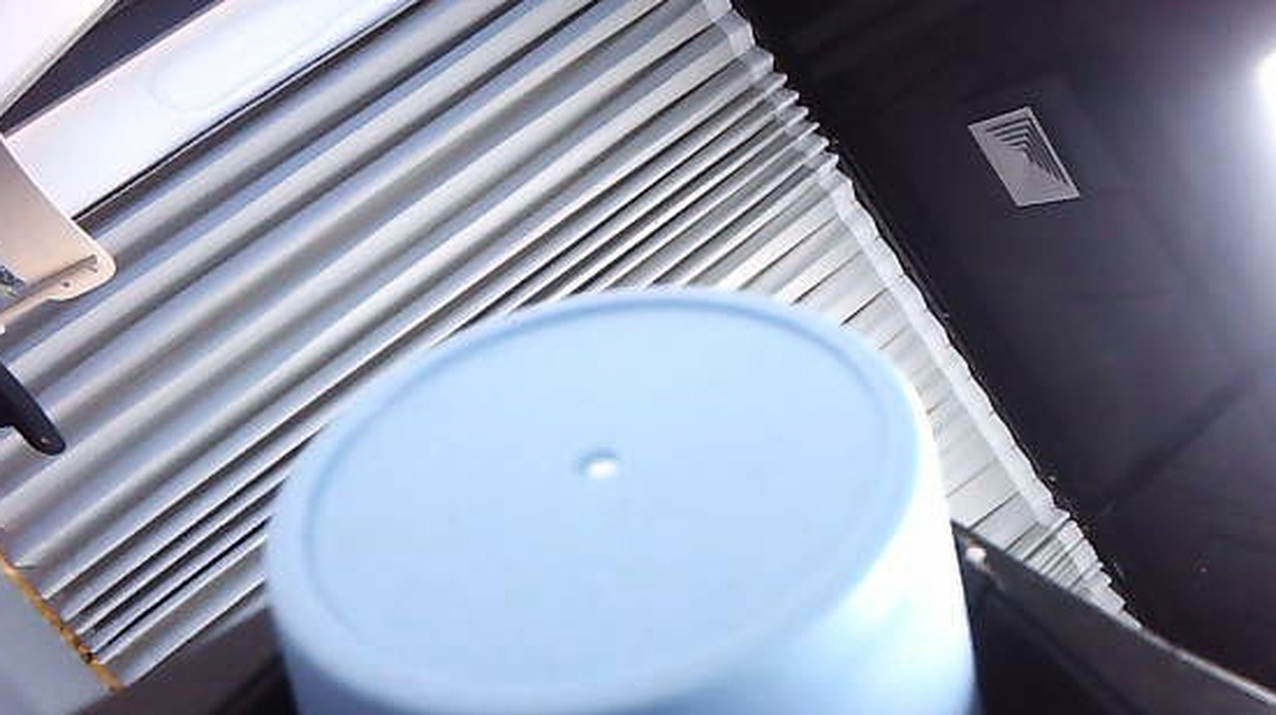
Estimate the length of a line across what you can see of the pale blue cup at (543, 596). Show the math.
Real span: about 6.2 cm
Edge pixels: (269, 596), (964, 596)
Apparent span = 964 - 269 = 695 px
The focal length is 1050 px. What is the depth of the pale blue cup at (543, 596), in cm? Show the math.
Depth = focal length * real span / apparent span = 1050 * 6.2 / 695 = 9.4 cm
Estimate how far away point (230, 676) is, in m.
0.093
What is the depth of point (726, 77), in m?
2.502
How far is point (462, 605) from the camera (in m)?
0.086
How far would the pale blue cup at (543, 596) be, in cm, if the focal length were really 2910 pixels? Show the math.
Depth = focal length * real span / apparent span = 2910 * 6.2 / 695 = 26.0 cm
